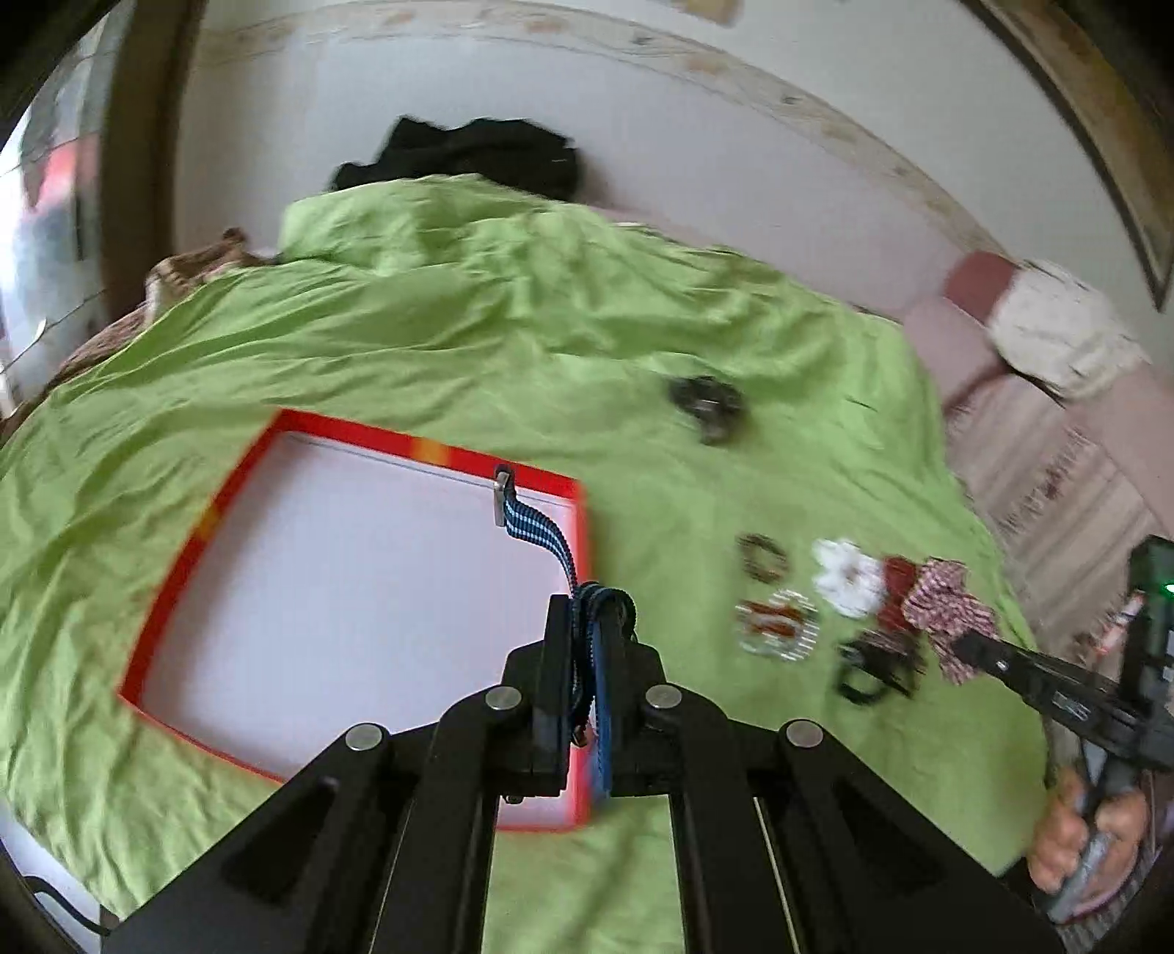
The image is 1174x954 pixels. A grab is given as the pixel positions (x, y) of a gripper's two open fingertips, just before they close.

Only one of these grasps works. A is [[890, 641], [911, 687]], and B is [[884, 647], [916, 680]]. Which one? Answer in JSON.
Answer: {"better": "A", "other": "finger_hits_object"}

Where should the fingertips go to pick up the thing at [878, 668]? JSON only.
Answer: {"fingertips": [[854, 638], [910, 685]]}

